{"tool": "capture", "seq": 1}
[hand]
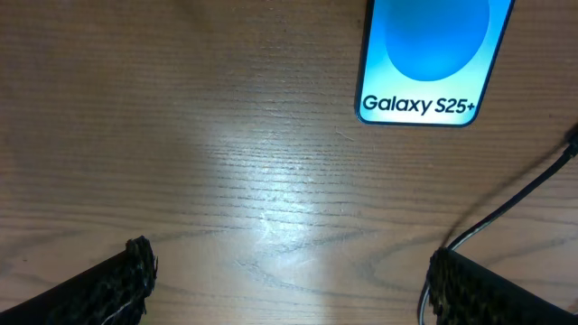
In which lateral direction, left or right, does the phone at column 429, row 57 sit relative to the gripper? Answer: right
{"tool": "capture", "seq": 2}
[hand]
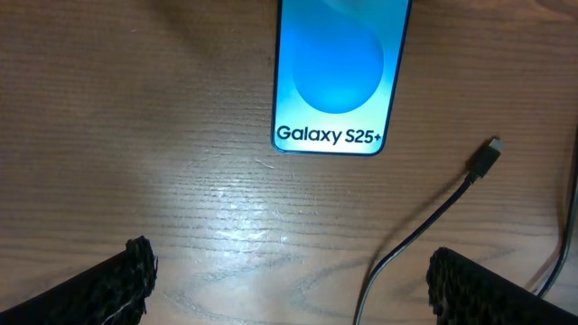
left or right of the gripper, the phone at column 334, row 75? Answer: right
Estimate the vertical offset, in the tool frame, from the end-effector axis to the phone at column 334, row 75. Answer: 42 mm up
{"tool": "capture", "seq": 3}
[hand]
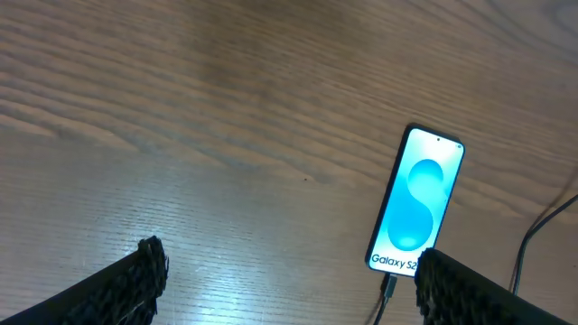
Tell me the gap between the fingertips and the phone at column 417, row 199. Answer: 257 mm
